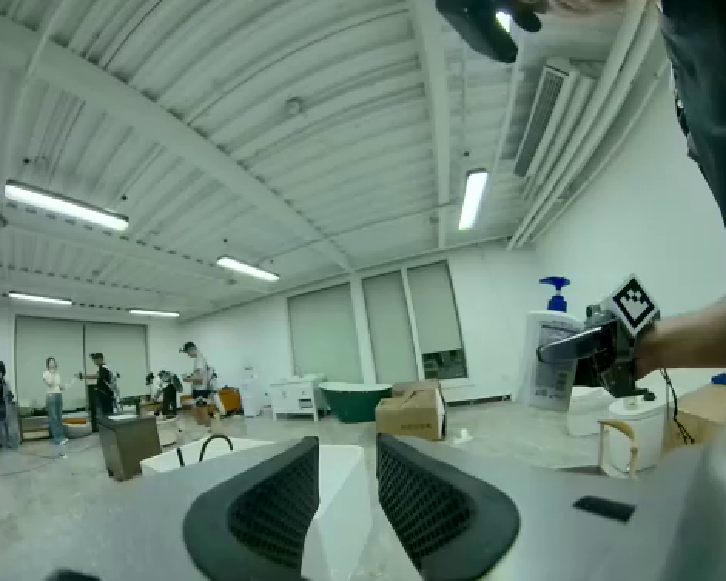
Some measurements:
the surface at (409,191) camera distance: 2.73m
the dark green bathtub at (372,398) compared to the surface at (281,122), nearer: the surface at (281,122)
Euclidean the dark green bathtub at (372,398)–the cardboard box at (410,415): 1.08m
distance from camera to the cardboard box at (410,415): 2.43m
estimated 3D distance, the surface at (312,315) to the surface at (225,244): 2.33m
